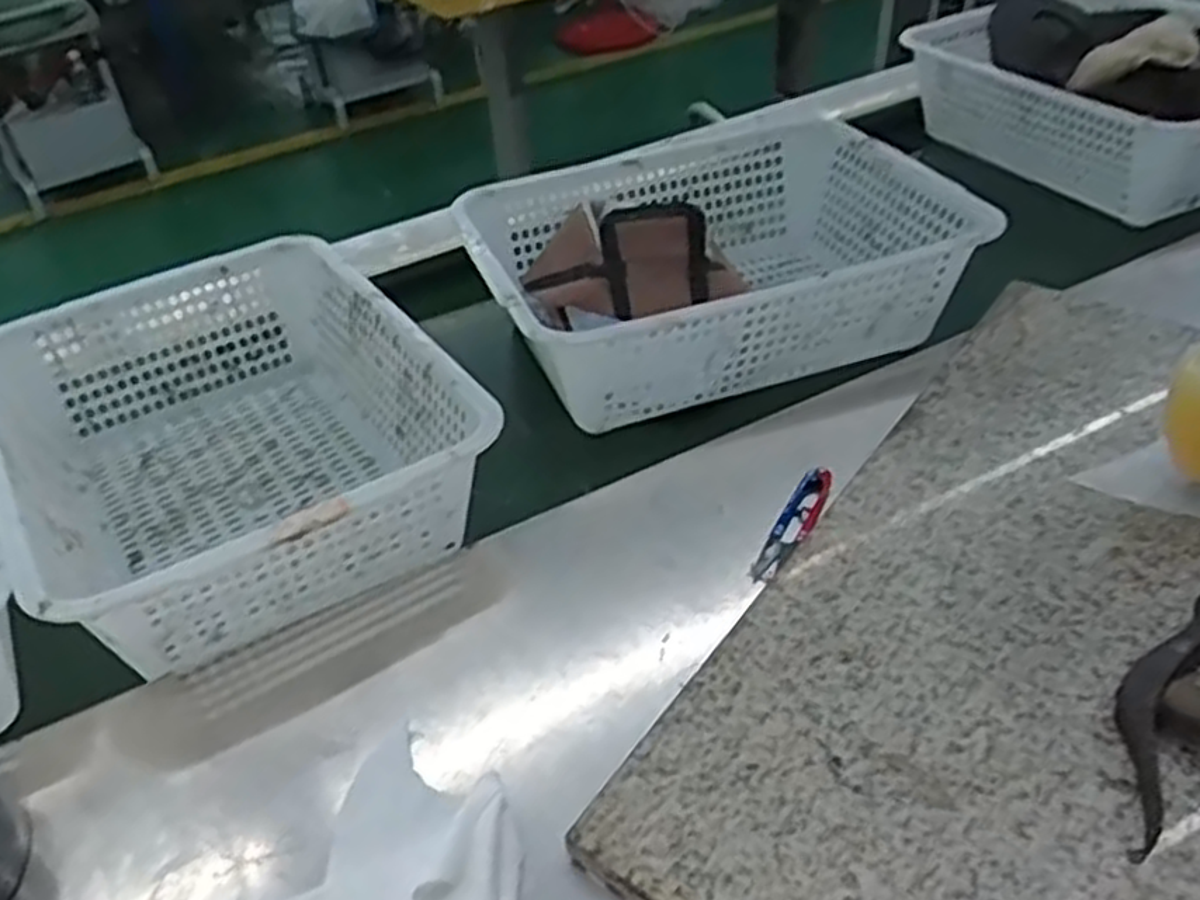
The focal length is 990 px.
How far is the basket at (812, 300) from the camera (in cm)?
87.8
